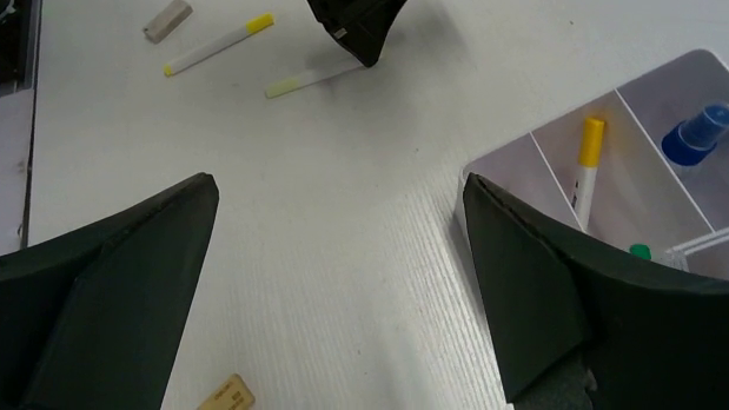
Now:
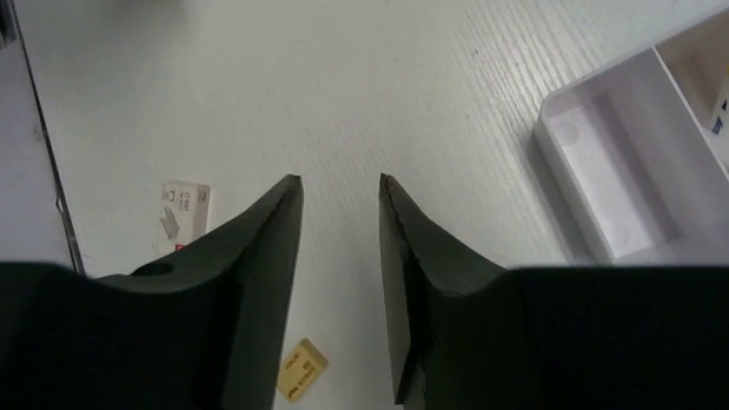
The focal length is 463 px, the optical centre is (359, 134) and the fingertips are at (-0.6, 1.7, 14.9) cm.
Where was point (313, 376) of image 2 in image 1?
[240, 407]
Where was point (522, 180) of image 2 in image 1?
[443, 247]
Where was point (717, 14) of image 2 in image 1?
[570, 113]
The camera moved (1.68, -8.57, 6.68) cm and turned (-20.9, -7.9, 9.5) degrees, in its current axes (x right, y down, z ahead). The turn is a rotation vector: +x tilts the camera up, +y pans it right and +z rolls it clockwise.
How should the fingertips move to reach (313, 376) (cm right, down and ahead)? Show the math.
In image 1: (240, 407)
Lens distortion: small
Without the rotation = (240, 407) rotated by (20.9, 7.9, -9.5) degrees = (344, 218)
Disparity in y = 218 - 376 = -158 px
Pixels from centre = 218 - 134 = 84 px
Depth = (focal length · move down - pixels from centre · move ahead) / disparity = (463 · (-8.57) - 84 · 6.68) / (-158) = (-3967.91 - 561.12) / (-158) = -4529.03 / (-158) = 28.7 cm
Right of the camera = (x - centre x) · depth / focal length = (313 - 359) · 28.7 / 463 = -2.9 cm
Down from the camera = (y - centre y) · depth / focal length = (376 - 134) · 28.7 / 463 = 15.0 cm
From the fingertips = (right, down, depth) - fingertips = (-2.9, 15.0, 28.7) - (-0.6, 1.7, 14.9) = (-2.3, 13.3, 13.8) cm
Between the fingers? no
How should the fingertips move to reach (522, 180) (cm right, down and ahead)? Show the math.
In image 1: (443, 247)
Lens distortion: small
Without the rotation = (443, 247) rotated by (20.9, 7.9, -9.5) degrees = (513, 56)
Disparity in y = 56 - 180 = -124 px
Pixels from centre = 56 - 134 = -78 px
Depth = (focal length · move down - pixels from centre · move ahead) / disparity = (463 · (-8.57) - (-78) · 6.68) / (-124) = (-3967.91 - (-521.04)) / (-124) = -3446.87 / (-124) = 27.8 cm
Right of the camera = (x - centre x) · depth / focal length = (522 - 359) · 27.8 / 463 = 9.8 cm
Down from the camera = (y - centre y) · depth / focal length = (180 - 134) · 27.8 / 463 = 2.8 cm
From the fingertips = (right, down, depth) - fingertips = (9.8, 2.8, 27.8) - (-0.6, 1.7, 14.9) = (10.4, 1.1, 12.9) cm
Between the fingers? no
